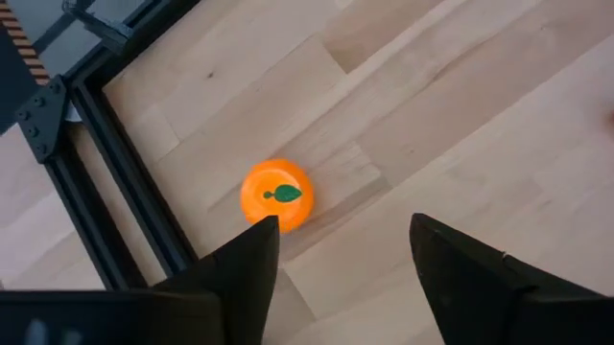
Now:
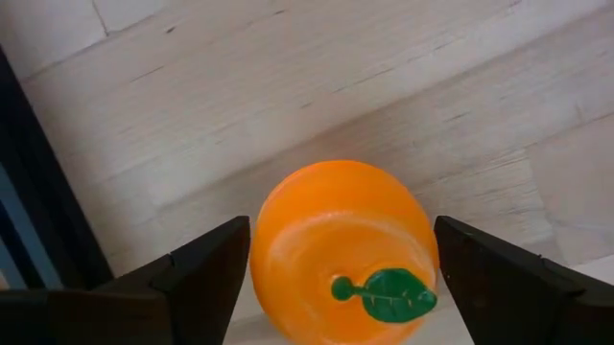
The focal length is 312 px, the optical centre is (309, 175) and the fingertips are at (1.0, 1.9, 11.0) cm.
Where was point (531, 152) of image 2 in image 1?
[358, 141]
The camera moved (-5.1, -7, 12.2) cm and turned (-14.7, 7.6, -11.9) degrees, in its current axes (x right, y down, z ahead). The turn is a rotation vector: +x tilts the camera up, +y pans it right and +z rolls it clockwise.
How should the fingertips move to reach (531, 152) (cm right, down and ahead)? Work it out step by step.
Match in image 1: (358, 141)
Lens distortion: small
With the camera's turn undone = (358, 141) rotated by (14.7, -7.6, 11.9) degrees = (333, 65)
Disparity in x = 333 - 531 = -198 px
Pixels from centre = 333 - 309 = 24 px
Depth = (focal length * move right - pixels from centre * move ahead) / disparity = (312 * (-5.1) - 24 * 12.2) / (-198) = (-1591.2 - 292.8) / (-198) = -1884 / (-198) = 9.5 cm
Right of the camera = (x - centre x) * depth / focal length = (531 - 309) * 9.5 / 312 = 6.8 cm
Down from the camera = (y - centre y) * depth / focal length = (152 - 175) * 9.5 / 312 = -0.7 cm
From the fingertips = (right, down, depth) - fingertips = (6.8, -0.7, 9.5) - (1.0, 1.9, 11.0) = (5.8, -2.6, -1.5) cm
Between the fingers? no
